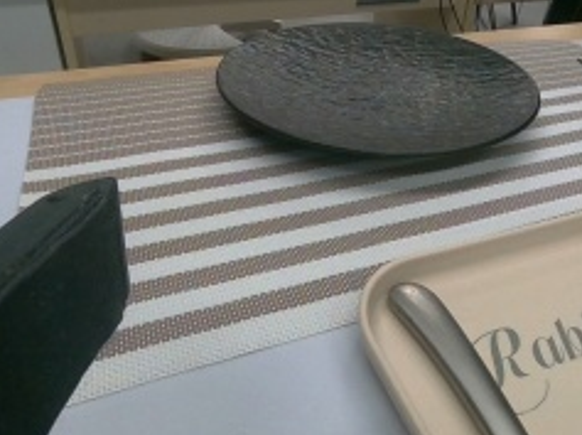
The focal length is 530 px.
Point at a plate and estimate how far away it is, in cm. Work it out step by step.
Pixel: (379, 89)
Edges: (217, 75), (539, 104)
Apparent size = √((539 − 217)² + (104 − 75)²) = 323 px
Physical size ≈ 19.8 cm
Distance from the camera = focal length × physical size / apparent size = 530 × 19.8 / 323 = 32.5 cm
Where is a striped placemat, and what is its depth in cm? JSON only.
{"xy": [268, 219], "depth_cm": 25.0}
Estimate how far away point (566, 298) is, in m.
0.21
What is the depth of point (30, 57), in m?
1.25
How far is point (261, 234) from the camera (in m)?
0.24
